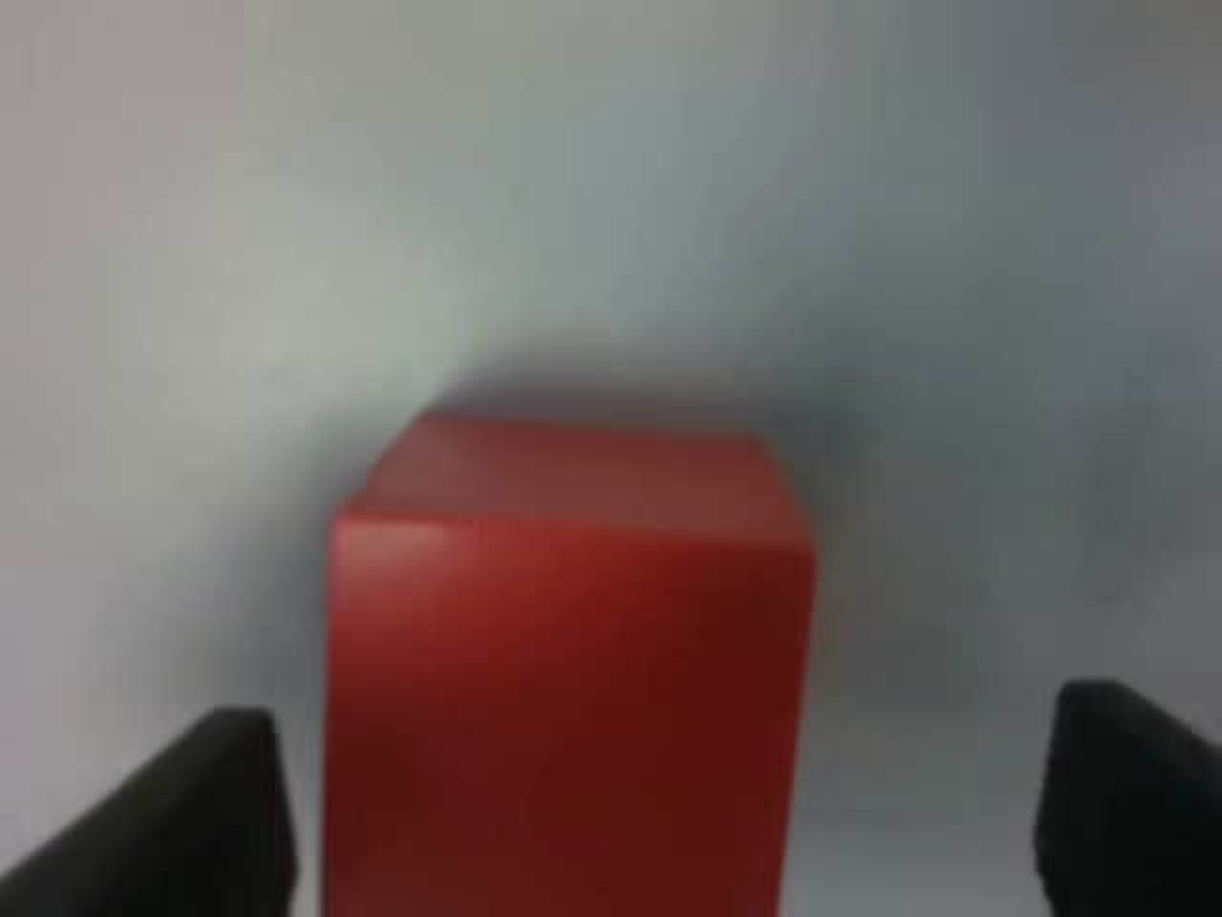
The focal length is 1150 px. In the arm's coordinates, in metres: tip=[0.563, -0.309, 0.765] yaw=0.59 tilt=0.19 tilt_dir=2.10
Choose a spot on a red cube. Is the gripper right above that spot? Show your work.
Red cube: pixel (575, 575)
Spot straight below the gripper: (651, 761)
Offset right in the image ≈ -0.008 m
Offset up in the image ≈ 0.026 m
Image right, in the arm's axes = (cos(yaw), sin(yaw)) = (cos(0.59), sin(0.59)) = (0.831, 0.556)
Image up, in the arm's axes = (-sin(yaw), cos(yaw)) = (-0.556, 0.831)
Move = offset right × image right + offset up × image up = -0.008 × (0.831, 0.556) + 0.026 × (-0.556, 0.831) = (-0.021, 0.017) m
Goal = tip + move = (0.563, -0.309) + (-0.021, 0.017) = (0.542, -0.292) m
Distance to move = √((-0.021)² + 0.017²) = 0.027 m
Lined up (within 0.02 m)? 0.027 ≥ 0.02, so no
